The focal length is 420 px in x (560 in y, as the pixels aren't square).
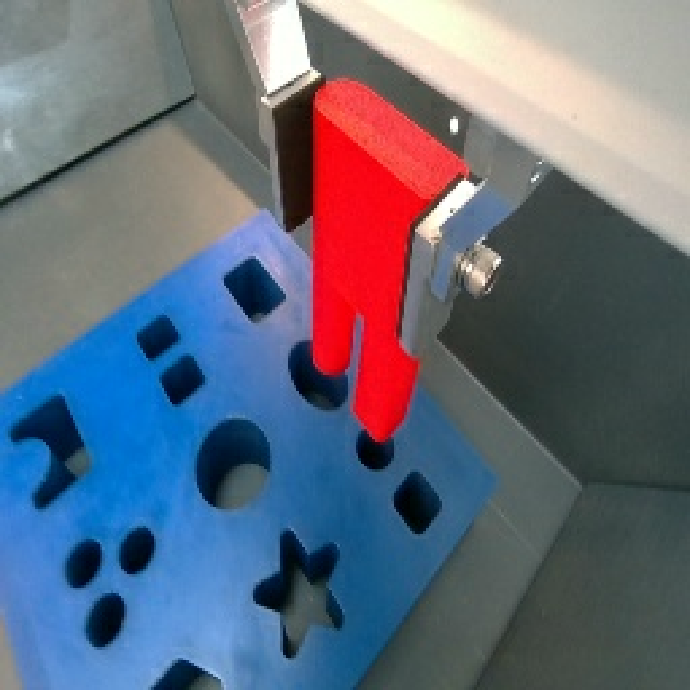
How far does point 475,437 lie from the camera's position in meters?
0.31

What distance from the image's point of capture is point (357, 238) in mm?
133

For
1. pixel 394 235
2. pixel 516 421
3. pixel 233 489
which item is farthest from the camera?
pixel 516 421

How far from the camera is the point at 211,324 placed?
0.929 ft

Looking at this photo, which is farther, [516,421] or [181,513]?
[516,421]

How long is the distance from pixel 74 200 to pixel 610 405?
1.551 ft

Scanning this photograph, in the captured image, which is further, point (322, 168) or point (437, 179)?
point (322, 168)

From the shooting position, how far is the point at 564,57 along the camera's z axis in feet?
0.21

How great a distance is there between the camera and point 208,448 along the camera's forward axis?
0.25m

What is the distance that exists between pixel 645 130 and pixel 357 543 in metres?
0.20

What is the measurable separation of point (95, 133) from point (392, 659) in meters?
0.46

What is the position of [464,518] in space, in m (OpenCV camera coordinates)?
(0.070, 0.072, 0.231)

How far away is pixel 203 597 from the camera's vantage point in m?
0.21

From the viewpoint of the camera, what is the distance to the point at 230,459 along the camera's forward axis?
280mm

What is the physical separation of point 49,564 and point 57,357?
0.10m

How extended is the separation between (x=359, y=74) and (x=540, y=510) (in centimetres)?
27.2

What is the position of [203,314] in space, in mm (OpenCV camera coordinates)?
(-91, -16, 287)

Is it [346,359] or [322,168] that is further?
[346,359]

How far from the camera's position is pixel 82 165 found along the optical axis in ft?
1.41

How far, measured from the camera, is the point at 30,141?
40.8 centimetres

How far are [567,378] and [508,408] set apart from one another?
0.05 meters

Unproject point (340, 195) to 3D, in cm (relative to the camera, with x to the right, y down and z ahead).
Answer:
(0.1, -3.5, 13.0)

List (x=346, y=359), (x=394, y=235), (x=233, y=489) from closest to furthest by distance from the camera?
(x=394, y=235) → (x=346, y=359) → (x=233, y=489)
